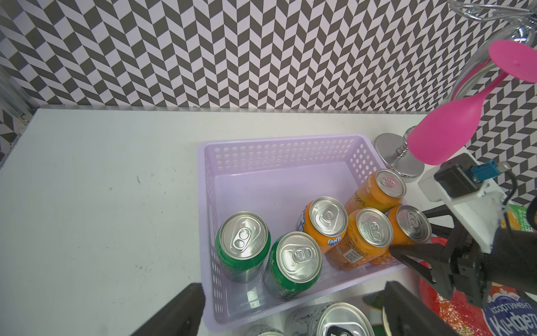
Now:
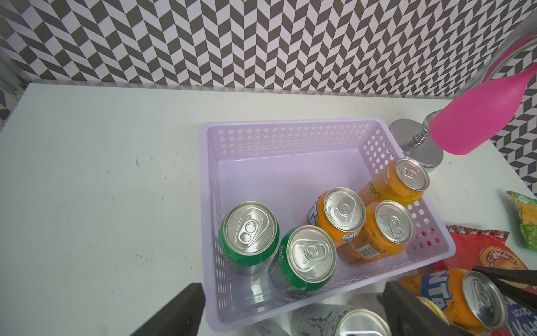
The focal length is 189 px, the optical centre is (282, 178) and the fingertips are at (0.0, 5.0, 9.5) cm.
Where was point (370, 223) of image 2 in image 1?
[352, 229]
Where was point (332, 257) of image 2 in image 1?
[318, 260]
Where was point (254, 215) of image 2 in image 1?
[247, 223]
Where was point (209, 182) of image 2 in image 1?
[206, 195]
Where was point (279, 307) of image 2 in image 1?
[271, 308]
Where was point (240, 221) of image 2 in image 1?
[235, 229]
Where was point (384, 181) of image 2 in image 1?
[367, 190]
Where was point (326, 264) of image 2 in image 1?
[312, 266]
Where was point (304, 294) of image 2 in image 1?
[294, 296]
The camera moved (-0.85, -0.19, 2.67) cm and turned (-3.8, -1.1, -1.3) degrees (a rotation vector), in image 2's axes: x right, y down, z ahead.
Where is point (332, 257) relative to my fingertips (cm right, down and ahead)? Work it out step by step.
Same point in image 1: (318, 260)
Lens distortion: small
With the camera's turn undone = (318, 260) rotated by (3.8, 1.1, 1.3) degrees = (319, 247)
Parallax in x = 319 - 332 = -13 px
Pixels from centre = 319 - 282 = 37 px
Depth = (focal length * move right - pixels from centre * move ahead) / parallax = (189 * (-0.85) - 37 * 2.67) / (-13) = (-160.65 - 98.79) / (-13) = -259.44 / (-13) = 20.0 cm
Right of the camera: about 5.2 cm
Down from the camera: about 7.8 cm
Offset = (right, down, depth) - fingertips = (5.2, 7.8, 20.0) - (0.0, 5.0, 9.5) = (5.2, 2.8, 10.5) cm
Between the fingers? no
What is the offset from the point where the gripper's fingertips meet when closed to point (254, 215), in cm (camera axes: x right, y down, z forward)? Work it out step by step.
Same point in image 1: (247, 223)
Lens distortion: small
With the camera's turn undone = (247, 223) rotated by (3.8, 1.1, 1.3) degrees = (250, 209)
Parallax in y = 209 - 215 = -6 px, too small to triangulate
Depth by eye: about 20.1 cm
Right of the camera: about -3.0 cm
Down from the camera: about 3.7 cm
Offset = (right, down, depth) - fingertips = (-3.0, 3.7, 20.1) - (0.0, 5.0, 9.5) = (-3.0, -1.3, 10.6) cm
Between the fingers? no
